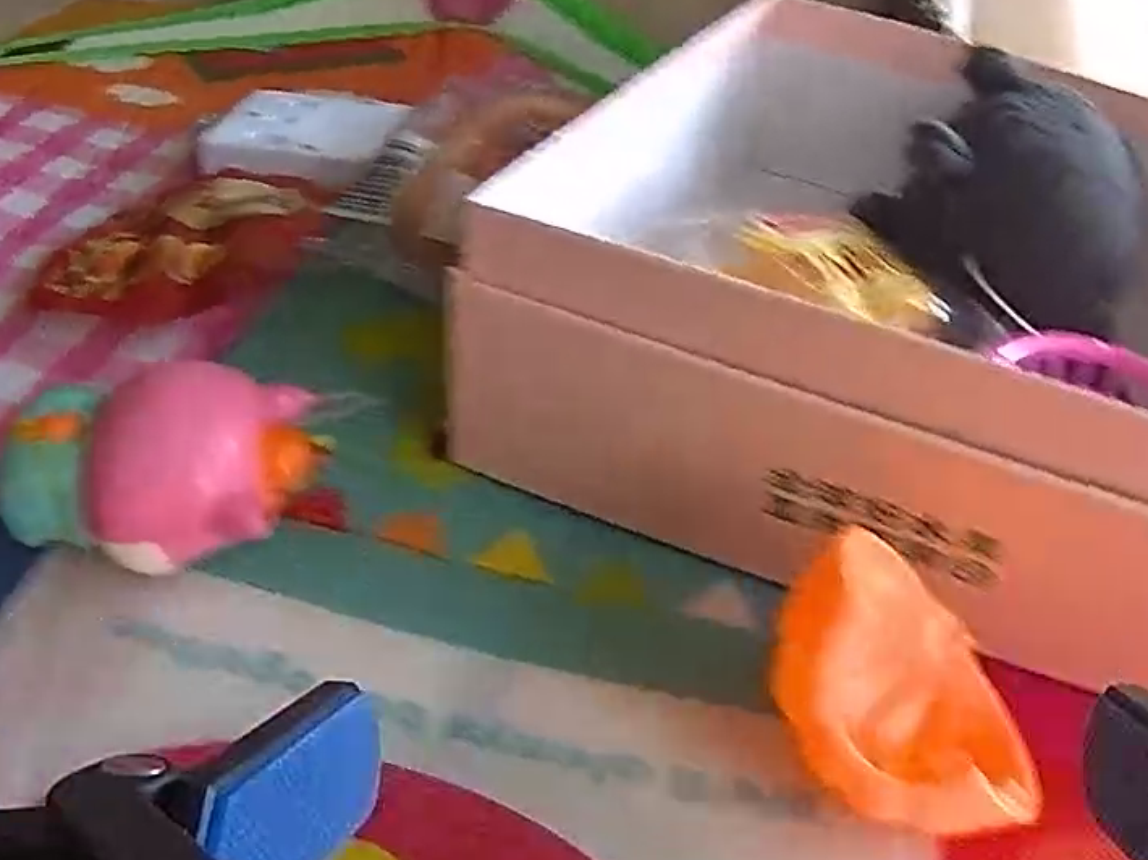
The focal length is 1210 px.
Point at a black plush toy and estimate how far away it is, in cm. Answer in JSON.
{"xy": [1017, 209], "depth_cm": 30.6}
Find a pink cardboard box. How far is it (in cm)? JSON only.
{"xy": [730, 421], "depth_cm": 23.6}
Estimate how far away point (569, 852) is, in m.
0.20
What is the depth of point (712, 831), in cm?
20.3
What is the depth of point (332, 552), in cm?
24.4
